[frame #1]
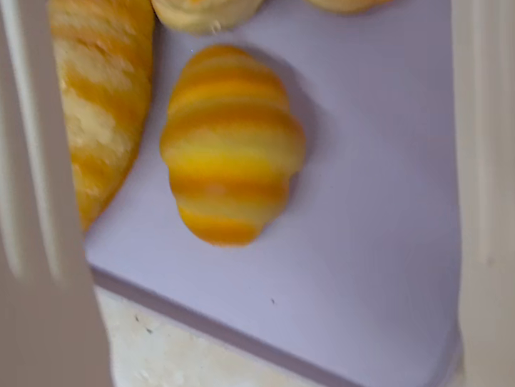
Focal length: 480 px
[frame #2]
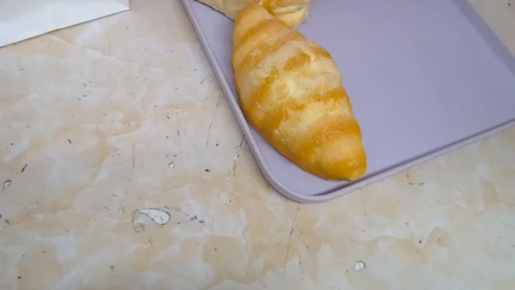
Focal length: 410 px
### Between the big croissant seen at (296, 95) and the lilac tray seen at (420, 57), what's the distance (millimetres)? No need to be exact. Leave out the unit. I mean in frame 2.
159

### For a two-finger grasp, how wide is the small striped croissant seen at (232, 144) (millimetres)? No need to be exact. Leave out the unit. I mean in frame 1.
64

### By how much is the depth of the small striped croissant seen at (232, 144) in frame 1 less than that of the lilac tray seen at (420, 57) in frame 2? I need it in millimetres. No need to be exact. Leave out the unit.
142

